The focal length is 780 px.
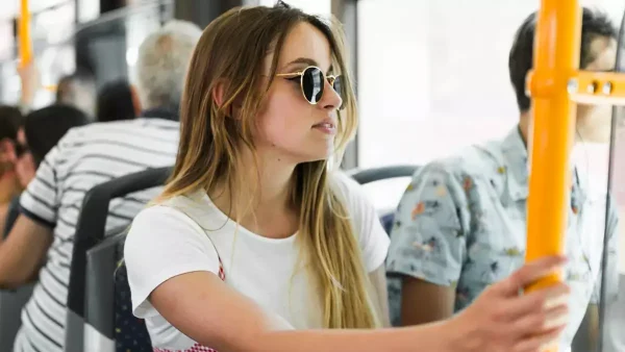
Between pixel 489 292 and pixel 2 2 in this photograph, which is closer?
pixel 489 292

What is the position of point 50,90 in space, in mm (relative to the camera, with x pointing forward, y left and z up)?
(3137, 1050, 344)

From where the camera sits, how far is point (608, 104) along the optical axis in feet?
2.08

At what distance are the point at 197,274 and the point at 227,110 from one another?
23 centimetres

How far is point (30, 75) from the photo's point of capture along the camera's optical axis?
291 centimetres

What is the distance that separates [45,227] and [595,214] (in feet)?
4.31

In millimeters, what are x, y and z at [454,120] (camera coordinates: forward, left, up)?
(1808, -328, 129)

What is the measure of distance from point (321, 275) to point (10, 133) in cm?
206

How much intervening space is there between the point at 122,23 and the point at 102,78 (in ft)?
0.85

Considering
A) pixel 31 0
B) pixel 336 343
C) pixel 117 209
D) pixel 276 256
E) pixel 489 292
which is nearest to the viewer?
pixel 489 292

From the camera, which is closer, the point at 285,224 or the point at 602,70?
the point at 602,70

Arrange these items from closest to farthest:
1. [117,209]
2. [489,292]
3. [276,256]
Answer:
1. [489,292]
2. [276,256]
3. [117,209]

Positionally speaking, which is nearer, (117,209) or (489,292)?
(489,292)

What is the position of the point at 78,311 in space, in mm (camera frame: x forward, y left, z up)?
(1454, 434, -253)

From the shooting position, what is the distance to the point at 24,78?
2.90 meters

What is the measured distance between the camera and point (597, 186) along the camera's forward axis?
0.74m

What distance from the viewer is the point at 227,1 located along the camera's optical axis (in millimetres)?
2402

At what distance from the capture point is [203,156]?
1.01m

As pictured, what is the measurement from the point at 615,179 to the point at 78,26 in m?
2.76

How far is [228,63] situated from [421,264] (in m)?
0.41

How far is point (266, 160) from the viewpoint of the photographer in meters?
1.00

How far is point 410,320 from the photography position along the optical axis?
119 centimetres

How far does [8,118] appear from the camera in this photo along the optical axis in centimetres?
280
